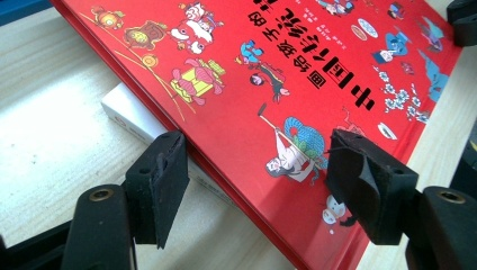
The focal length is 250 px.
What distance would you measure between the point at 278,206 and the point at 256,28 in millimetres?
93

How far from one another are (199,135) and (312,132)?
0.050m

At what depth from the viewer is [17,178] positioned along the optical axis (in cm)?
10.0

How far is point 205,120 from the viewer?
95 millimetres

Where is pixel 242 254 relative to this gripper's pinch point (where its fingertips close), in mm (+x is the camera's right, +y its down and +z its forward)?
(-8, 48, 1)

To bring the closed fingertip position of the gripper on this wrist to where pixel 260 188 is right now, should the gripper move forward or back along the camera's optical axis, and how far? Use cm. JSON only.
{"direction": "back", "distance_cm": 2.3}

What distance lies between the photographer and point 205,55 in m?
0.108

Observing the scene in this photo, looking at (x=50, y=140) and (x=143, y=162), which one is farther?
(x=50, y=140)

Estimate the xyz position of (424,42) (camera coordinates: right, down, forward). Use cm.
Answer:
(14.3, -7.1, 18.5)

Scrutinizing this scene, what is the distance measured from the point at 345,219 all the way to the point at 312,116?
4.6 cm

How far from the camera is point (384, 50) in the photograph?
0.545 feet

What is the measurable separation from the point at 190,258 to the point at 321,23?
15.5cm

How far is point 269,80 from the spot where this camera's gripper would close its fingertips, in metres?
0.033

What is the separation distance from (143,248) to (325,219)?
7.6 centimetres

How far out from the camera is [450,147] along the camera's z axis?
0.179 m

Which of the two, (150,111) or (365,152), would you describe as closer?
(365,152)

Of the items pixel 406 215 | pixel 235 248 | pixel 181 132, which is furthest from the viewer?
pixel 235 248

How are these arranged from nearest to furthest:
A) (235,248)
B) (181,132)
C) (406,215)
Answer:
(406,215)
(181,132)
(235,248)

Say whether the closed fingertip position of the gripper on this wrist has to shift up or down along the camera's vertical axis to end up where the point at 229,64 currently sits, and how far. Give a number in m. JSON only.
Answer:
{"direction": "up", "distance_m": 0.039}

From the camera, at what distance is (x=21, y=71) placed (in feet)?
0.379

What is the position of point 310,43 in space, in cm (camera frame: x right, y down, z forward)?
(4.2, -5.3, 14.2)

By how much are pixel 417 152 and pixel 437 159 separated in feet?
0.058

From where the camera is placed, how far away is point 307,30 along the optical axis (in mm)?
148

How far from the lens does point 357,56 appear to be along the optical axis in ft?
0.501

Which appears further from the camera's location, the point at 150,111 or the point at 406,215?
the point at 150,111

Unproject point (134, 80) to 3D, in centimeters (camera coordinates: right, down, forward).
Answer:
(-4.1, -2.1, 9.5)

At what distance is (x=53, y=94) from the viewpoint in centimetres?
11.6
